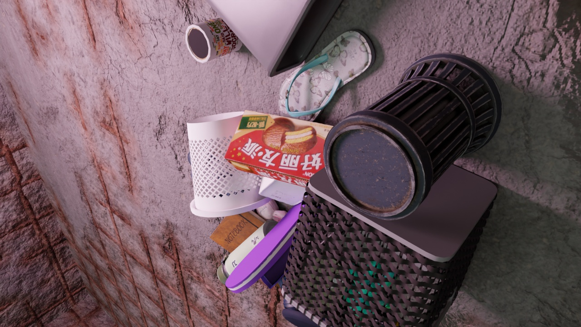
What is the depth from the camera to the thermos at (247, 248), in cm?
102.5
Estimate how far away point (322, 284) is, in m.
0.907
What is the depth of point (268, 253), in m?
0.845
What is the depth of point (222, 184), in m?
1.074
